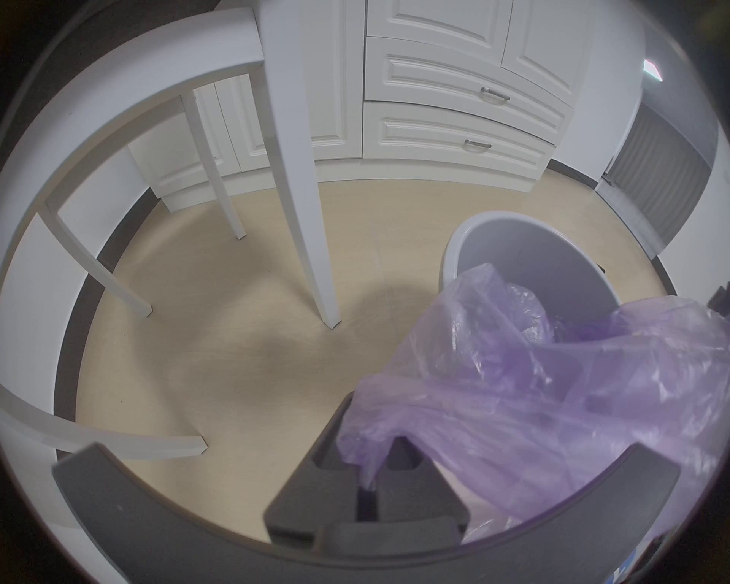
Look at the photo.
Operator: I'm trying to tell which is farther from the camera, the surface at [325, 419] or the surface at [269, 234].
Robot: The surface at [269, 234].
Operator: I'm trying to tell which is farther from the camera, the surface at [458, 168] or the surface at [432, 238].
Robot: The surface at [458, 168].
Operator: I'm trying to tell which is farther from the camera, the surface at [191, 330] or the surface at [497, 265].
Robot: The surface at [191, 330].
Operator: distance from camera to the surface at [427, 125]?
Robot: Roughly 18.7 in.
Operator: Could you tell me how far apart the surface at [191, 330] and the surface at [432, 238] really are?
Robot: Roughly 23.7 in.
